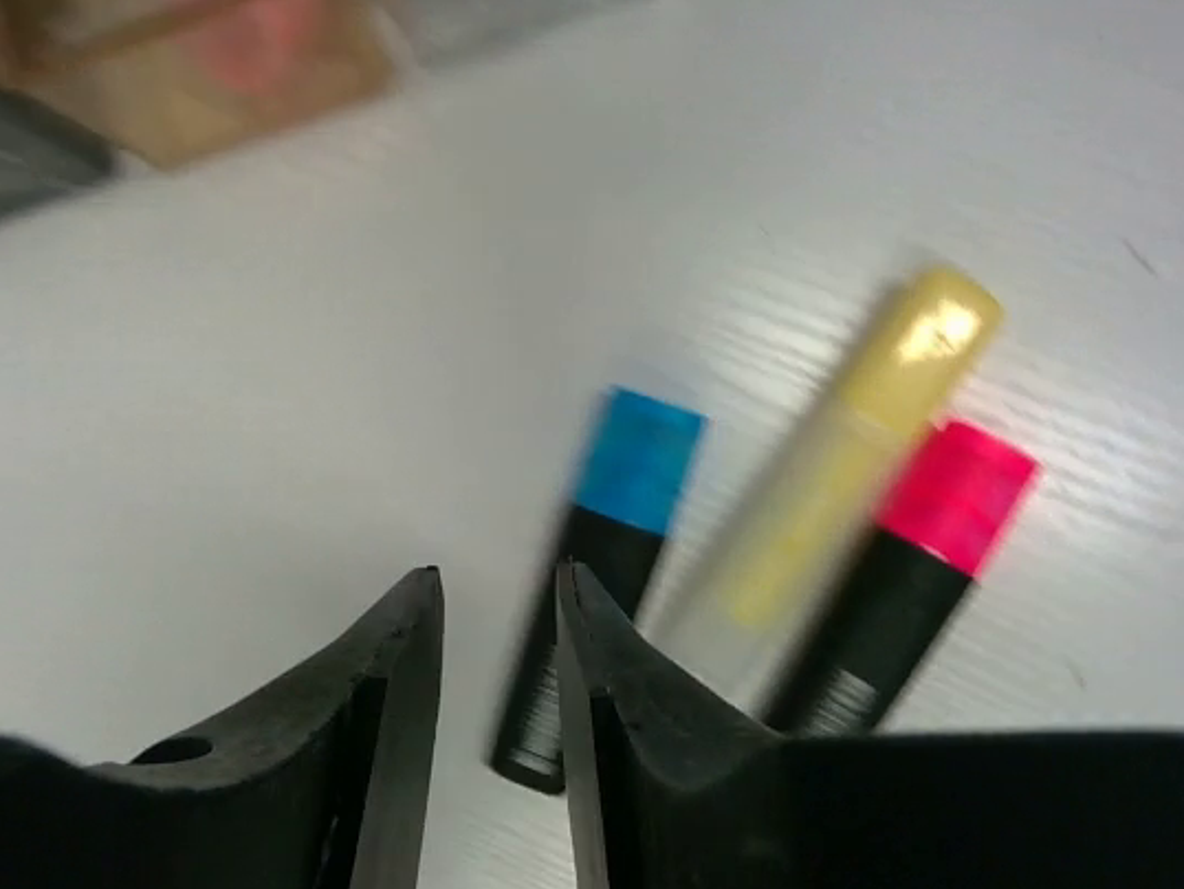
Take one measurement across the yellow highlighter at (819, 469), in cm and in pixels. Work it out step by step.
Real size ≈ 2.5 cm
Opposite edges: (786, 447), (870, 503)
Apparent size = √((870 - 786)² + (503 - 447)²) = 101 px
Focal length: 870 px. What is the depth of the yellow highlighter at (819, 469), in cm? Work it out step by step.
Depth = focal length × real size / apparent size = 870 × 2.5 / 101 = 21.5 cm
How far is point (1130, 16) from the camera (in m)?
0.225
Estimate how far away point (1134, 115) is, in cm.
22.4
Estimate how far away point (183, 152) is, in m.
0.239
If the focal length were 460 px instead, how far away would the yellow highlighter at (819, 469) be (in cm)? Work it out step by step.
Depth = focal length × real size / apparent size = 460 × 2.5 / 101 = 11.4 cm
